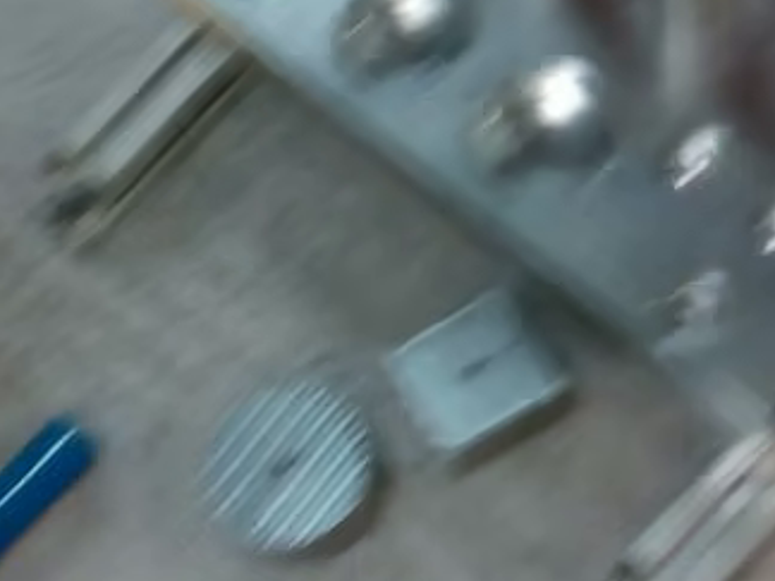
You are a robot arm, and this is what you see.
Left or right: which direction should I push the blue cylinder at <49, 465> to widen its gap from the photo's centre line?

left

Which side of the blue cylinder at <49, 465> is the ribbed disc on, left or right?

right

